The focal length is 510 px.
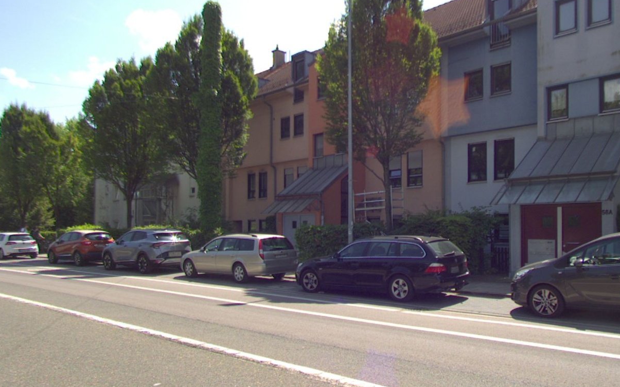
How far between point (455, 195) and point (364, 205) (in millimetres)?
3611

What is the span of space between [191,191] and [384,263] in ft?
84.6

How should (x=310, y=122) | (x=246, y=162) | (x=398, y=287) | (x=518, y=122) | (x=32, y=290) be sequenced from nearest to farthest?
(x=398, y=287)
(x=32, y=290)
(x=518, y=122)
(x=310, y=122)
(x=246, y=162)

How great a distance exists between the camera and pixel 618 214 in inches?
516

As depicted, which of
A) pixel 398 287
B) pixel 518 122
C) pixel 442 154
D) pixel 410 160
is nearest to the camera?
pixel 398 287

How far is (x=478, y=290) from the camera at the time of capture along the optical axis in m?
12.5

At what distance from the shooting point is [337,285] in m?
12.9

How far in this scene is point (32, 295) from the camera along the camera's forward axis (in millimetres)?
12115

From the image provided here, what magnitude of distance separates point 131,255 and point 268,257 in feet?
23.3

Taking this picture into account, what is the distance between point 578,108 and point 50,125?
33.7 metres

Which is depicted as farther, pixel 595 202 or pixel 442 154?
pixel 442 154

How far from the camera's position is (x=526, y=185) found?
583 inches

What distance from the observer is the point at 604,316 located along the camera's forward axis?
9010 millimetres

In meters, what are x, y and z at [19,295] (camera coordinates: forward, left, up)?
(11.88, 6.41, -2.22)

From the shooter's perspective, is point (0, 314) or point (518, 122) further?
point (518, 122)

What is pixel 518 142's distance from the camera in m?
18.1

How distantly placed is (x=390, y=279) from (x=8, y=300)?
26.5 ft

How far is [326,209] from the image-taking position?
2203 centimetres

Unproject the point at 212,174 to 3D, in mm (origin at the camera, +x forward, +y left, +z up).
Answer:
(24077, 4415, 807)

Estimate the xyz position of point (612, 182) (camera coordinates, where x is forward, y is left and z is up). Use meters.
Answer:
(12.94, -7.96, 0.30)

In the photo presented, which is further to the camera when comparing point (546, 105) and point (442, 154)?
point (442, 154)

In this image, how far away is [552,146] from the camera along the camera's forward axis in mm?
15722

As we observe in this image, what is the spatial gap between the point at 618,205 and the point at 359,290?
288 inches
